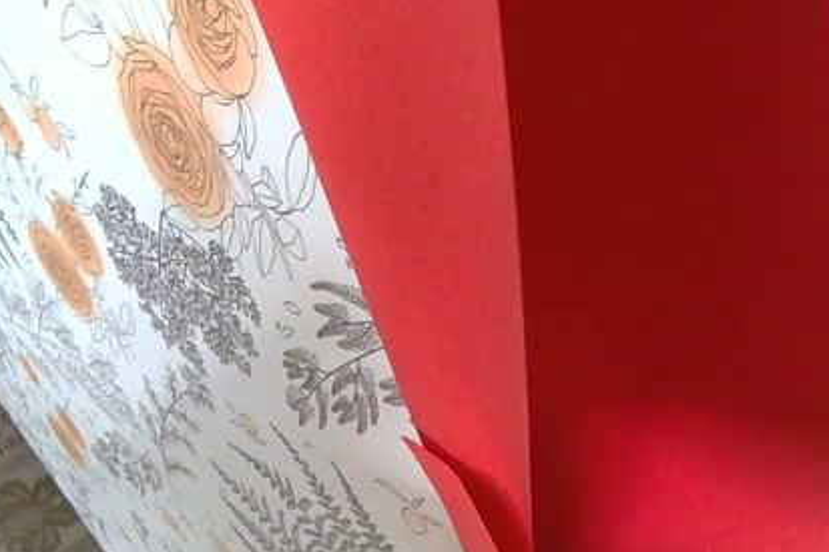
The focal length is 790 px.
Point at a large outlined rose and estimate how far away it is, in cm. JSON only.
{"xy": [165, 117], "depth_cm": 17.2}
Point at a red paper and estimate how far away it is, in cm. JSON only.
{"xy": [567, 77], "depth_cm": 8.2}
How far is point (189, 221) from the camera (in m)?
0.190
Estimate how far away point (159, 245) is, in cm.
21.2
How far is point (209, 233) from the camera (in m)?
0.187
